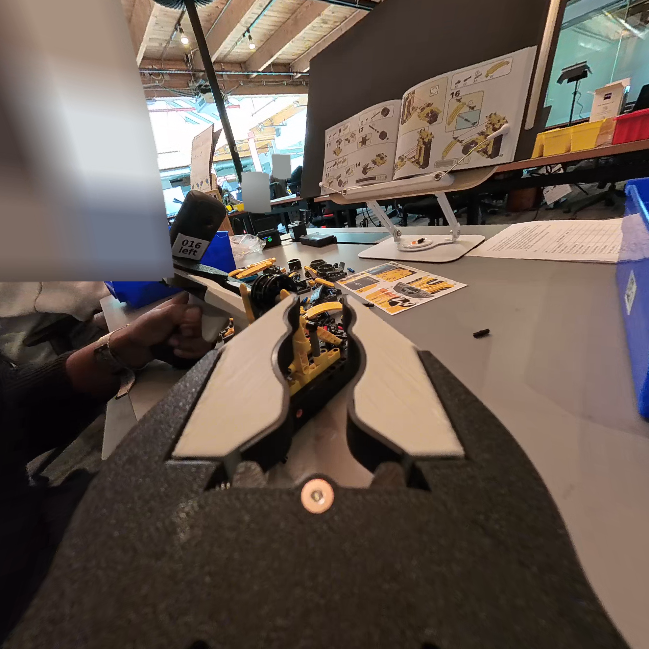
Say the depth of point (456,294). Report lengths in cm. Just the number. 37.1
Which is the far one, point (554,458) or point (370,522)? point (554,458)
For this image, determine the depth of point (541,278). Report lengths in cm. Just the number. 36.2
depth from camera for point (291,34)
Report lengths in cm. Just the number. 480.7
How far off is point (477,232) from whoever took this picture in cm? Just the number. 60.4
